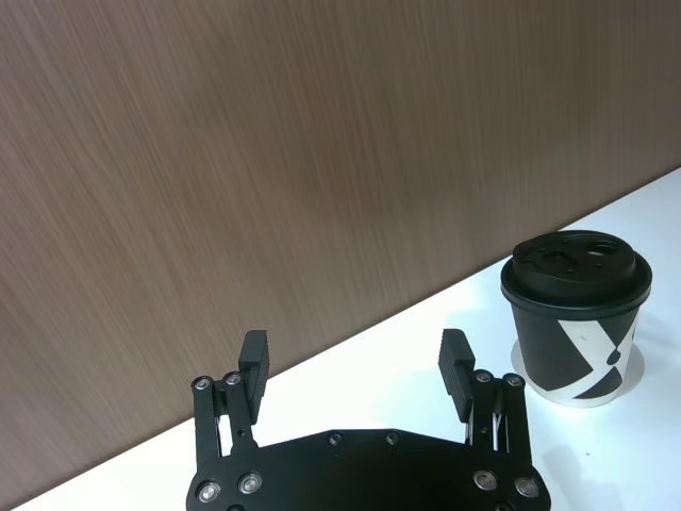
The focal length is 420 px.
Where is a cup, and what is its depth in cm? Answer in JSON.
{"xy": [576, 286], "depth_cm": 25.0}
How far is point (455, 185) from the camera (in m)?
0.449
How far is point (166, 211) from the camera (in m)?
0.336
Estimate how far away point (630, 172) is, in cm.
56.4
